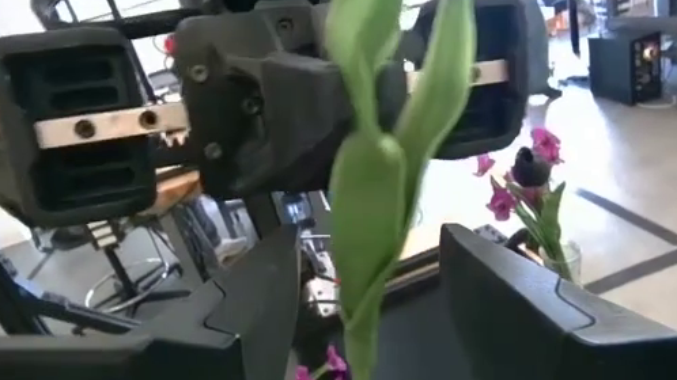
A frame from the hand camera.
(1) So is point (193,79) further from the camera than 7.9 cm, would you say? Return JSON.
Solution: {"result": true}
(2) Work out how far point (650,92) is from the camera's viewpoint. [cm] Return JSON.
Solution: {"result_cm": 309}
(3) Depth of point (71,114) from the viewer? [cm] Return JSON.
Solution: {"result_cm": 14}
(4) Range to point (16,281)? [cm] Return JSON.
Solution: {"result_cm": 60}
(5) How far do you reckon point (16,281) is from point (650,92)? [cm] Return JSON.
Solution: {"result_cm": 374}
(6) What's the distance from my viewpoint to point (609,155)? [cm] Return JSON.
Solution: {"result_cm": 259}
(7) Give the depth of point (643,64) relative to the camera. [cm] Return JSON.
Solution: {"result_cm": 301}
